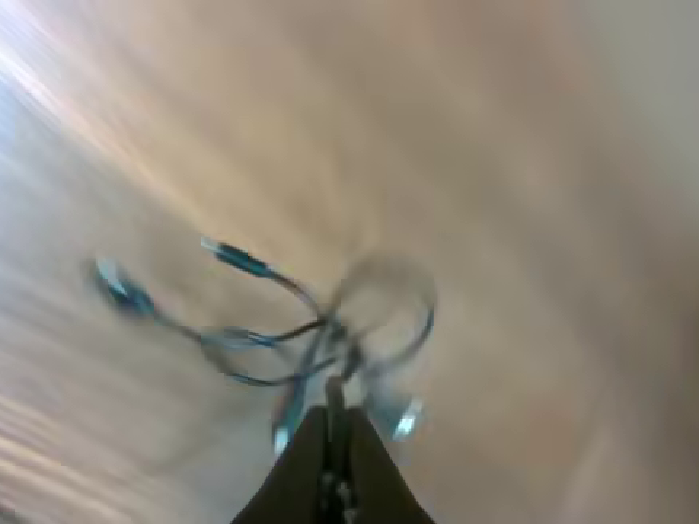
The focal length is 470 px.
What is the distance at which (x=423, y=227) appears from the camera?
1.098 ft

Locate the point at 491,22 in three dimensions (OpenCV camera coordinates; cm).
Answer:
(11.0, -18.6, 36.6)

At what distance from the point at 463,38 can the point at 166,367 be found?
1.001 ft

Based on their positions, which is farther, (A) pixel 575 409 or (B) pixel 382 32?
(A) pixel 575 409

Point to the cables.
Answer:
[312, 328]

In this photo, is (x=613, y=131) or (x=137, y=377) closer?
(x=137, y=377)

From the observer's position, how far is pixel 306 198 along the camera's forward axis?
288mm

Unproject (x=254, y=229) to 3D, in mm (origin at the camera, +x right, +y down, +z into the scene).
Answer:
(-55, -19, 270)

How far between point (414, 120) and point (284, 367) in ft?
0.62

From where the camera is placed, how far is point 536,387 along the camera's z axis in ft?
1.32

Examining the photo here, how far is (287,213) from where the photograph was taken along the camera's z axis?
28.1cm

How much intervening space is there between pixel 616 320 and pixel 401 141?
0.30 meters

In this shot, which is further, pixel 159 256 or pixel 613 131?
pixel 613 131

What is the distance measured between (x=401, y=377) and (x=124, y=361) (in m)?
0.18

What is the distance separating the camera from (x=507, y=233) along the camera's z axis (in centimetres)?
38.0

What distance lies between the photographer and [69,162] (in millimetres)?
222

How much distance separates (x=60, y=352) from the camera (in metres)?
0.22

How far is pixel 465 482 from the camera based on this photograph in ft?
1.19
